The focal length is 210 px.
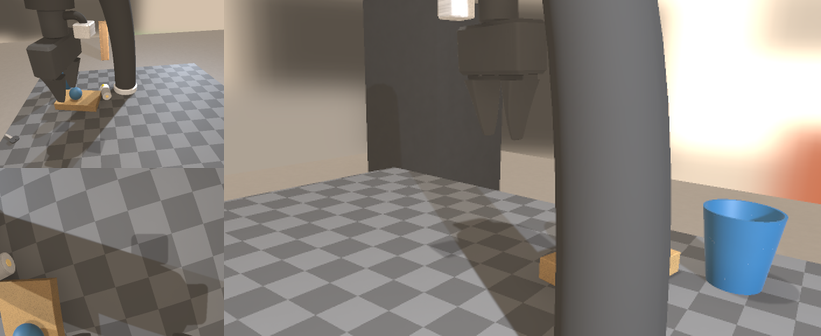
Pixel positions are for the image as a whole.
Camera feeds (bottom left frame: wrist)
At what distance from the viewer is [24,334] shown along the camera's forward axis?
0.742ft

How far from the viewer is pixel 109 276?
27.3cm

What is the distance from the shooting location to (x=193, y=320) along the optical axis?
0.850 feet

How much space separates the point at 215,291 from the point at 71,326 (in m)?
0.202

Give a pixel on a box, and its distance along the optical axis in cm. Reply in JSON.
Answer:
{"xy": [30, 307], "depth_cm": 26.3}

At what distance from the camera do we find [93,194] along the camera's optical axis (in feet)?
0.900

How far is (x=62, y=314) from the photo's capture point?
283 millimetres

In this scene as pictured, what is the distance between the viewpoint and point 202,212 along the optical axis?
25.5 cm

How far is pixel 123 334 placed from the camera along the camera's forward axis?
272 millimetres

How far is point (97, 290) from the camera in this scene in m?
0.276

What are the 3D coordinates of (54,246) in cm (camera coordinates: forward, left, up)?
(28.3, 7.8, 0.8)

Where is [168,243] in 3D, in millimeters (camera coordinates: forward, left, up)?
(262, -71, 11)
